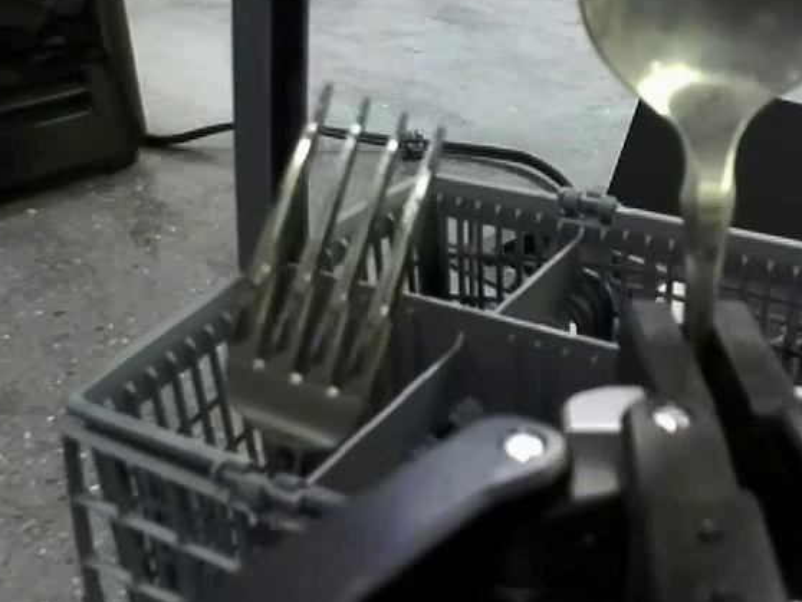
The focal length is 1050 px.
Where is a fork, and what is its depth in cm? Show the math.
Location: (306, 349)
Edge pixels: (255, 256), (398, 294)
Size in pixels = √((398 − 255)² + (294 − 256)²) = 148 px
Real size ≈ 3.8 cm
Depth = focal length × real size ÷ size in pixels = 1050 × 3.8 ÷ 148 = 27.0 cm
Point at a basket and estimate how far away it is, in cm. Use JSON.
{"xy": [536, 299], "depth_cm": 28.7}
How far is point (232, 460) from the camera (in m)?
0.197
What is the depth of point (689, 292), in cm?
16.2
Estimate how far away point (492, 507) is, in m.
0.109
